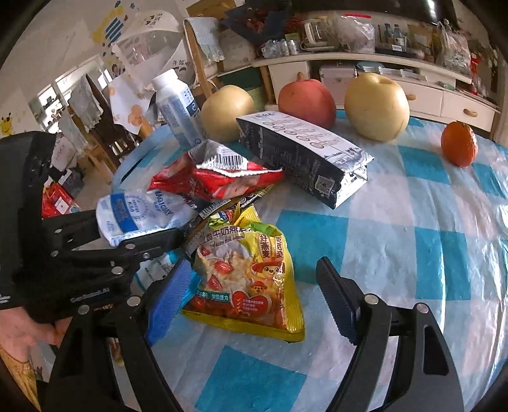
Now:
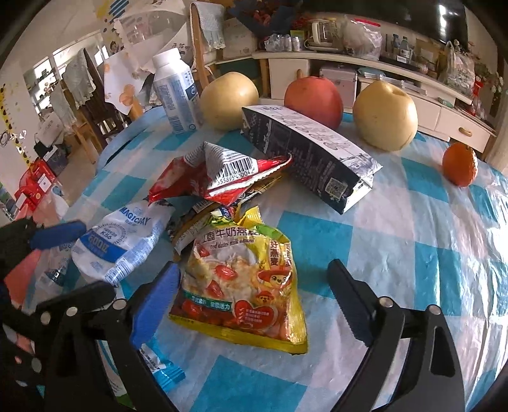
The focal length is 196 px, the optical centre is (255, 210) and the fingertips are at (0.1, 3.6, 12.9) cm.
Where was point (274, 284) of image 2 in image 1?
[267, 274]
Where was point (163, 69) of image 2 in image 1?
[162, 91]
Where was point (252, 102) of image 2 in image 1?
[248, 112]
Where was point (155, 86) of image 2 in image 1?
[158, 106]
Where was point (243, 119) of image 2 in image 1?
[239, 129]
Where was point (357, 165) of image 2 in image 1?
[343, 160]
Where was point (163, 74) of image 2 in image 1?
[164, 95]
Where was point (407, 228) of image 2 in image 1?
[406, 215]
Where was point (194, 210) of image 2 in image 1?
[201, 217]
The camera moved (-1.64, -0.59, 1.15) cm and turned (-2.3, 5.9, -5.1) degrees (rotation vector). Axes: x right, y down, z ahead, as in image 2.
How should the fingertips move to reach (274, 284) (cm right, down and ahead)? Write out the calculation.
Same point in image 1: (267, 274)
Lens distortion: small
Without the rotation = (267, 274) rotated by (2.3, -5.9, 5.1) degrees = (241, 265)
Disparity in x = 241 − 274 = -33 px
Pixels from centre = 241 − 255 = -14 px
Depth = (focal length × move right − pixels from centre × move ahead) / disparity = (196 × (-1.64) − (-14) × 1.15) / (-33) = (-321.44 − (-16.1)) / (-33) = -305.34 / (-33) = 9.3 cm
Right of the camera ≈ 0.9 cm
Down from the camera ≈ 3.7 cm
From the fingertips = (right, down, depth) − fingertips = (0.9, 3.7, 9.3) − (0.1, 3.6, 12.9) = (0.8, 0.1, -3.6) cm
Between the fingers? maybe
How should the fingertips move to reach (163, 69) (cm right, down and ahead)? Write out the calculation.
Same point in image 1: (162, 91)
Lens distortion: too large to triangulate
Depth ≈ 19.0 cm
Right of the camera ≈ -12.4 cm
Down from the camera ≈ -18.8 cm
From the fingertips = (right, down, depth) − fingertips = (-12.4, -18.8, 19.0) − (0.1, 3.6, 12.9) = (-12.5, -22.4, 6.1) cm
Between the fingers? no
